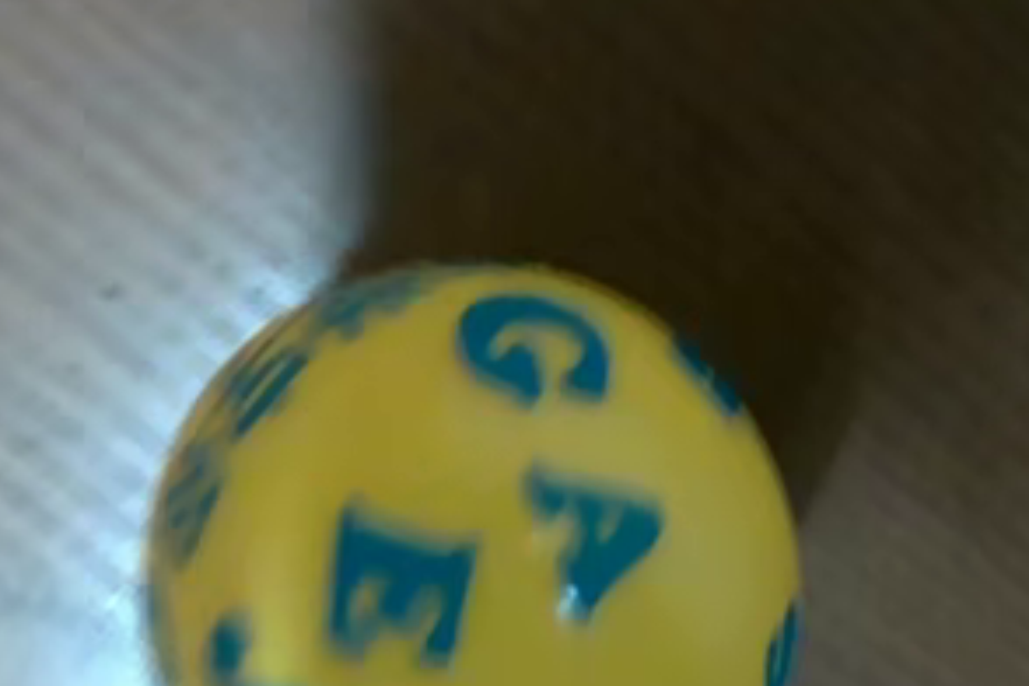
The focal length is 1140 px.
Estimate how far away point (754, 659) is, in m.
0.10
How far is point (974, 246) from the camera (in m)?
0.14
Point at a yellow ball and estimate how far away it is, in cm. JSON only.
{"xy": [474, 540], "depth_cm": 8.9}
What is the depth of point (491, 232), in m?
0.14
